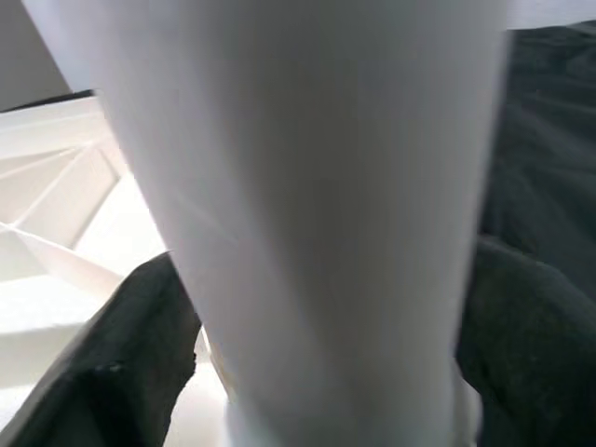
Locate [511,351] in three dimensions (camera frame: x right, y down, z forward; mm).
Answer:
(39, 24, 68)

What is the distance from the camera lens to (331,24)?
1.64 inches

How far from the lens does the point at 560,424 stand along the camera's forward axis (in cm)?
5.6

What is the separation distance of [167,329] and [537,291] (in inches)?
2.52

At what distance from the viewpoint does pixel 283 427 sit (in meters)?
0.066

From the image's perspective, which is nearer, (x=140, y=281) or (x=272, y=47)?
(x=272, y=47)

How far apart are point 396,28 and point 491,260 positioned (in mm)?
43

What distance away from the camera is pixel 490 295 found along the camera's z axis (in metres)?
0.070

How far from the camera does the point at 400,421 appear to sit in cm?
6.7

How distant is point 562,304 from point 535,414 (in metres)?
0.018

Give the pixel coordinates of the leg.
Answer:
(318, 215)

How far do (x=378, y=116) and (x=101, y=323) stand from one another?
53 millimetres

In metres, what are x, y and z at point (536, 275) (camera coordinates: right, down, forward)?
(0.040, 0.009, 0.063)

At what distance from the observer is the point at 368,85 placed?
0.045m

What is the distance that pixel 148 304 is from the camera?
6.4 cm

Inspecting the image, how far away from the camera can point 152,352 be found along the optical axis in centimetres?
6.3

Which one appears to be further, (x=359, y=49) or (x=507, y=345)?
(x=507, y=345)
